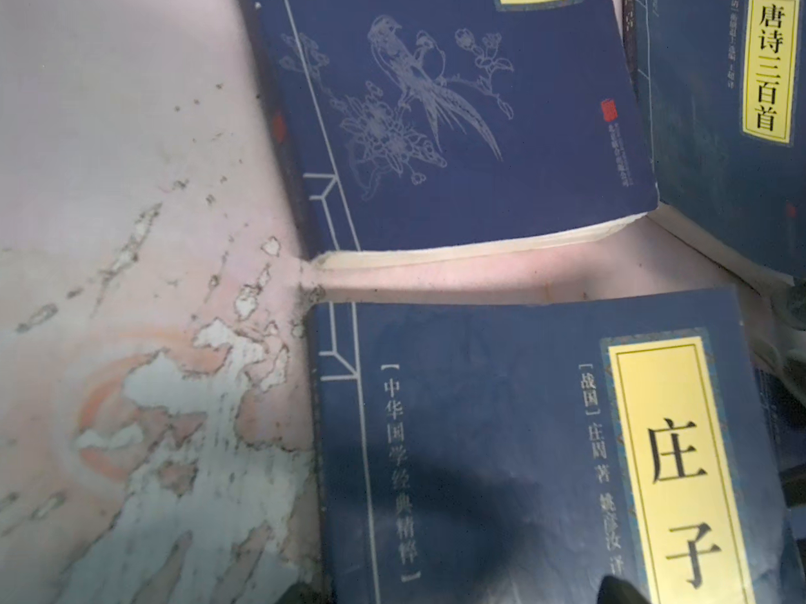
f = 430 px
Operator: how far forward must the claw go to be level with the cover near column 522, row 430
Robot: Approx. 0.026 m.
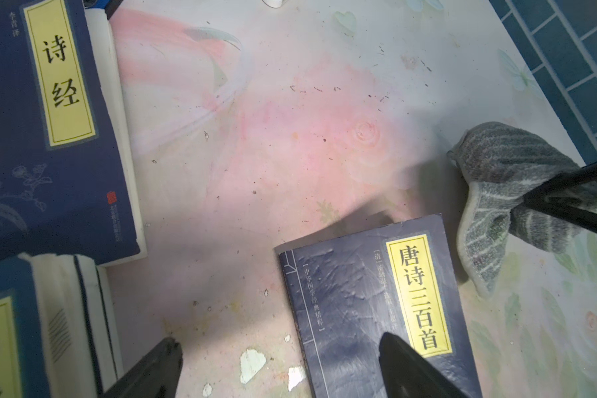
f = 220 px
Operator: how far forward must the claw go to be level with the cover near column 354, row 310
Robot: Approx. 0.056 m.
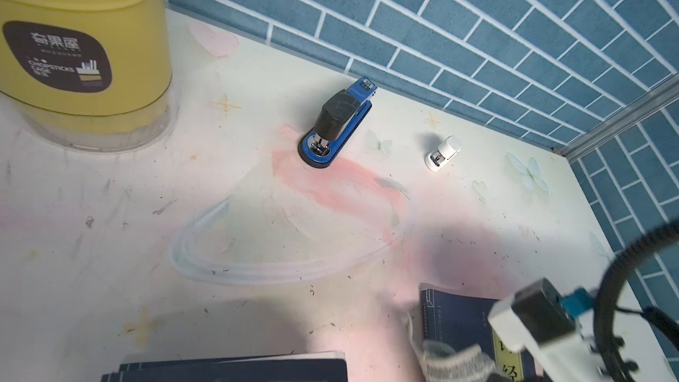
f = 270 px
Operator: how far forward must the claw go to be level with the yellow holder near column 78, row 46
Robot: Approx. 0.113 m.
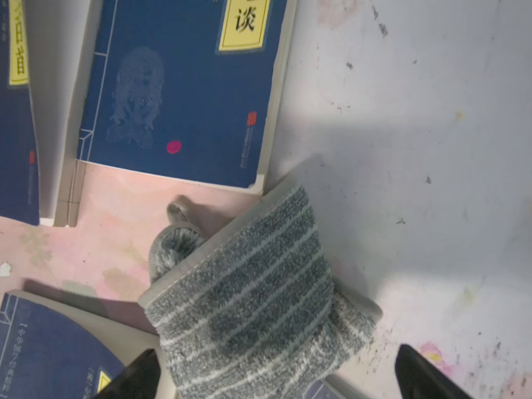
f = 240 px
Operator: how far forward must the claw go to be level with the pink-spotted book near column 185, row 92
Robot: Approx. 0.111 m.
